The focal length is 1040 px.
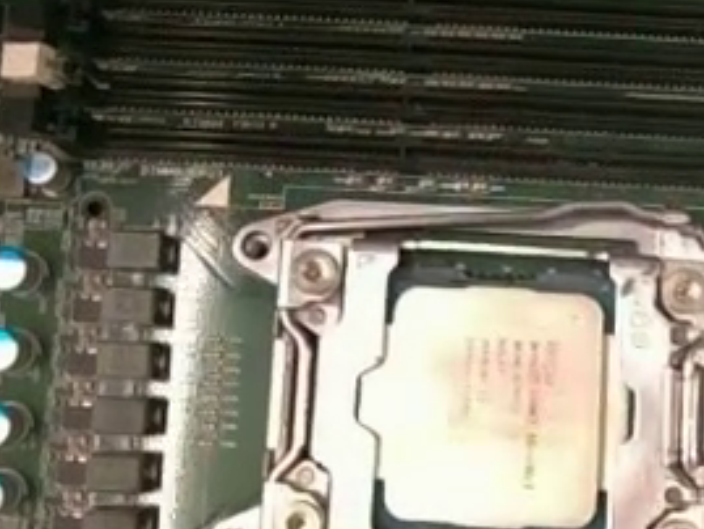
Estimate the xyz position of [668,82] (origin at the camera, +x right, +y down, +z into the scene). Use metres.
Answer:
(0.063, -0.036, 0.199)

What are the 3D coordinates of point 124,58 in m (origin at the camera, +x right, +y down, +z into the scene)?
(-0.044, -0.041, 0.213)

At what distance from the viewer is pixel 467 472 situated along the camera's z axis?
189 mm

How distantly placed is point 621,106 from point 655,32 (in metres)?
0.017

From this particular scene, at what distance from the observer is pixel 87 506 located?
7.98 inches

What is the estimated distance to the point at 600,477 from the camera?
0.186 metres

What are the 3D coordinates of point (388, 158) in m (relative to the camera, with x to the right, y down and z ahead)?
(0.008, -0.021, 0.205)

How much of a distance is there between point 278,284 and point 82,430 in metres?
0.047

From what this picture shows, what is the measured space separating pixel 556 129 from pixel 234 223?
66 millimetres

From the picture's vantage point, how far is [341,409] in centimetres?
19.5

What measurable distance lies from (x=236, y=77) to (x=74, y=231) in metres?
0.044

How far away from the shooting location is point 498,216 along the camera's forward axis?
0.198m

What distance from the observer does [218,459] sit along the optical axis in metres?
0.202

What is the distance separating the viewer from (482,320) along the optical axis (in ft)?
0.631

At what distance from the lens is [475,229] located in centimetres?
20.1

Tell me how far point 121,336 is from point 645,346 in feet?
0.327

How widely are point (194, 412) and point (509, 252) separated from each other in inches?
2.66

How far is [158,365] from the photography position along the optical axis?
0.669ft
